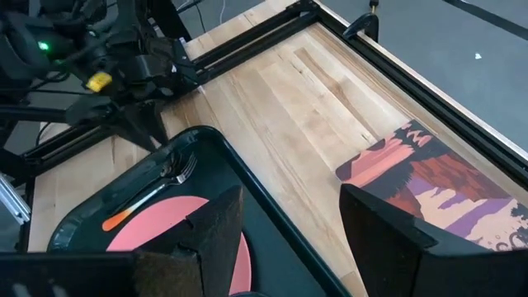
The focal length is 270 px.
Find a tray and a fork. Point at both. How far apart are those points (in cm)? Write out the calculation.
Tray: at (292, 272), depth ~ 35.1 cm
Fork: at (112, 222), depth ~ 46.0 cm
Gap across the image ~ 30.5 cm
Depth gap = 46.0 - 35.1 = 10.9 cm
Straight-line distance = sqrt(gap across the image**2 + depth gap**2) = sqrt(30.5**2 + 10.9**2) = 32.4 cm
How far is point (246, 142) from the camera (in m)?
0.486
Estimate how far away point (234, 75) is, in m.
0.592
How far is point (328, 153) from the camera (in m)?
0.432
